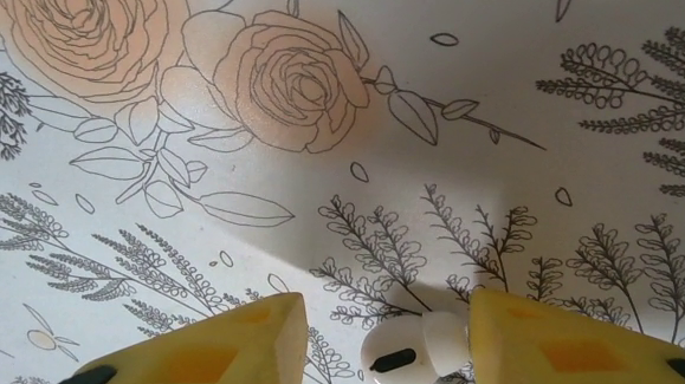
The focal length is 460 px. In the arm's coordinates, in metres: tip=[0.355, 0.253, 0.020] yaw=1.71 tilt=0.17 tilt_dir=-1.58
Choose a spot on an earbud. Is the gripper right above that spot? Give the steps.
Earbud: at (408, 352)
Spot straight below the gripper: (392, 288)
Error right in the image ≈ 0.005 m
Error up in the image ≈ -0.006 m
Image right, in the arm's axes = (cos(yaw), sin(yaw)) = (cos(1.71), sin(1.71)) = (-0.139, 0.990)
Image up, in the arm's axes = (-sin(yaw), cos(yaw)) = (-0.990, -0.139)
Move = error right × image right + error up × image up = 0.005 × (-0.139, 0.990) + (-0.006) × (-0.990, -0.139) = (0.005, 0.006) m
Goal = tip + move = (0.355, 0.253) + (0.005, 0.006) = (0.360, 0.259) m
Distance to move = √(0.005² + 0.006²) = 0.008 m
Lined up (within 0.02 m)? 0.008 < 0.02, so yes
